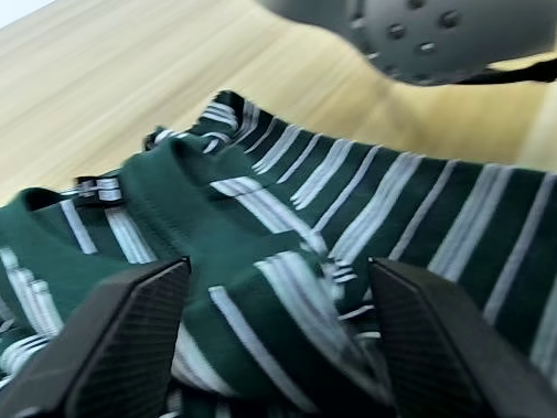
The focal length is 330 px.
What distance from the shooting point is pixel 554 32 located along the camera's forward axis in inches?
3.89

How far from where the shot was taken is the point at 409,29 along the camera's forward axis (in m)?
0.114

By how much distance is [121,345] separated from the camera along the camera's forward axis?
0.060 metres

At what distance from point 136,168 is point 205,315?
0.268 feet

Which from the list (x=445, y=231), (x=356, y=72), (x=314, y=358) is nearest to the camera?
(x=314, y=358)

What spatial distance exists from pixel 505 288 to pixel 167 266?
116 millimetres

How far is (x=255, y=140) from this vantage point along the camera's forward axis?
0.213 metres

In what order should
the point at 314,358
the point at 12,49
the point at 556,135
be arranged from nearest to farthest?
the point at 314,358 → the point at 556,135 → the point at 12,49

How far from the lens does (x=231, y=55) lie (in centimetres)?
32.7

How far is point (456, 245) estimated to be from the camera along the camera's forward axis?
135mm

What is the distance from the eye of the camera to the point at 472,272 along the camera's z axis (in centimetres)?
12.5

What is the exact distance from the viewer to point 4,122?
31.3cm

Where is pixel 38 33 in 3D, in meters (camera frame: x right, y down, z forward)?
(-0.351, -0.255, 0.495)

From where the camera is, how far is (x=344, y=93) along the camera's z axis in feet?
0.818

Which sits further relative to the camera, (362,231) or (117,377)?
(362,231)

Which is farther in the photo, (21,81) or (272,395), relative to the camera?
(21,81)

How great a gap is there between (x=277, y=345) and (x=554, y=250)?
0.357 ft

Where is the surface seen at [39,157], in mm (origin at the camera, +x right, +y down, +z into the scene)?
(-187, -40, 259)

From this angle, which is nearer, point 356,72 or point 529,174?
point 529,174

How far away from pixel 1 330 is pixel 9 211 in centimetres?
5.5

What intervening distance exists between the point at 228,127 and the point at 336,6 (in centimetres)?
11.0

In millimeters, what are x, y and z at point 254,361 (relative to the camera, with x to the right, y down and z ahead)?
(-7, 44, 94)

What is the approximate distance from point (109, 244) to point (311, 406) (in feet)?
0.343
